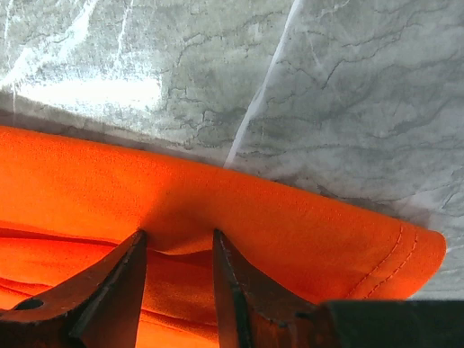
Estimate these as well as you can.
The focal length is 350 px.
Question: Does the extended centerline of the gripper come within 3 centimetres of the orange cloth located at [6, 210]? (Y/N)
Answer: N

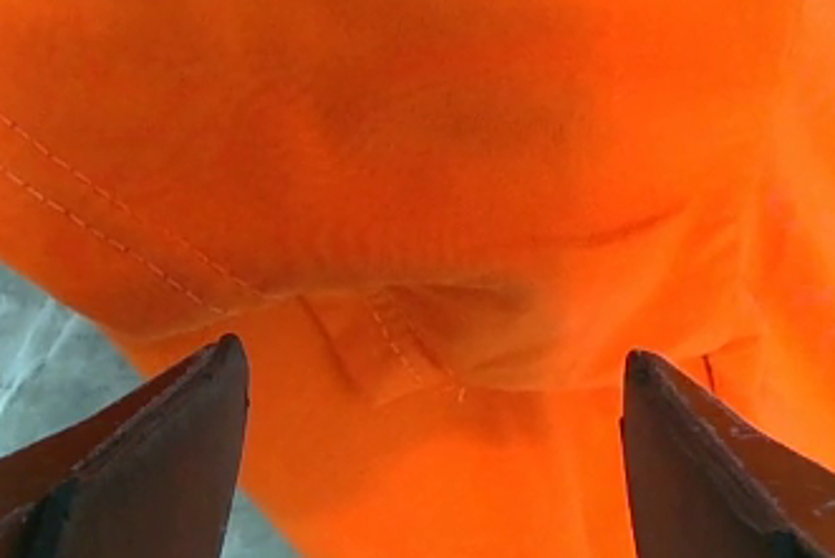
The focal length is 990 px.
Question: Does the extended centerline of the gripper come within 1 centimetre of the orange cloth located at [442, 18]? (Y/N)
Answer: N

